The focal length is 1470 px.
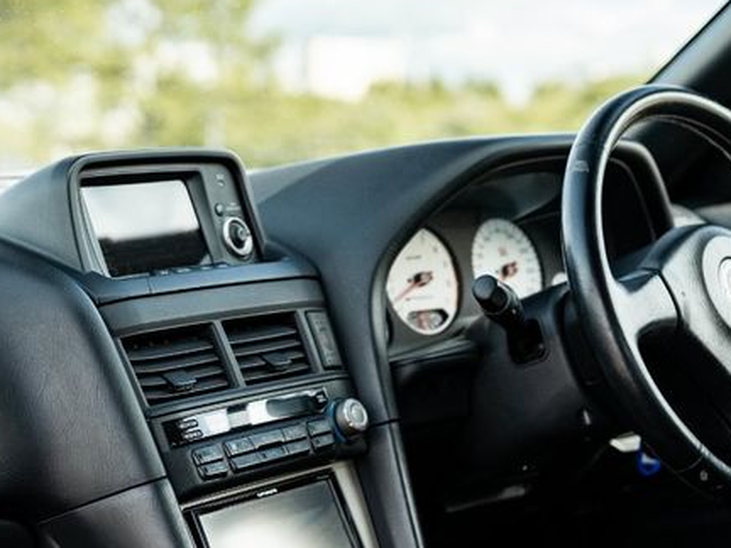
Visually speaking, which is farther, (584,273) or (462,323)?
(462,323)

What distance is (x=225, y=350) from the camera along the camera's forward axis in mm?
2131

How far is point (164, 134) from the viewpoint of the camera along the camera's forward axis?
13845mm

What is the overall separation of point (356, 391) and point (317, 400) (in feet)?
0.33

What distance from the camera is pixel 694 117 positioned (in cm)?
221

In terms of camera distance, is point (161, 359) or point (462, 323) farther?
point (462, 323)

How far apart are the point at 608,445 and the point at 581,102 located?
765 centimetres

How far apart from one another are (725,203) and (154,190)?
4.48ft

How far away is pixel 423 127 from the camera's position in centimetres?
1096

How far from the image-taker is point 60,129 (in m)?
13.5

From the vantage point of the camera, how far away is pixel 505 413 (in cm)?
231

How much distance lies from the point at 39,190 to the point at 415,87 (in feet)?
32.8

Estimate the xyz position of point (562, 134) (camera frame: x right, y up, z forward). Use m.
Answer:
(0.35, 0.25, 2.63)

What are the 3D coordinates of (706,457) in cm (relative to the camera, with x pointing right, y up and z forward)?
(44, -24, 190)

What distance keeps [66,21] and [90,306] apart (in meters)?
11.8

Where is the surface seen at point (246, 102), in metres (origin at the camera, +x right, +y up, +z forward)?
(-1.16, 1.66, 14.30)

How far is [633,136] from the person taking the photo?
3048mm

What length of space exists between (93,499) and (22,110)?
11295mm

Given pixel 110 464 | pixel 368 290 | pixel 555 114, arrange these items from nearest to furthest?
1. pixel 110 464
2. pixel 368 290
3. pixel 555 114

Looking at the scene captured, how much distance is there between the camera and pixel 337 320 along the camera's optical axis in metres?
2.33

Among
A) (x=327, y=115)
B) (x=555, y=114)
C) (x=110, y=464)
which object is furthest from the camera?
(x=327, y=115)

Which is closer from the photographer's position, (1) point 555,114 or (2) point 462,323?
(2) point 462,323

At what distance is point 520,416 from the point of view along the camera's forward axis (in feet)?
7.52
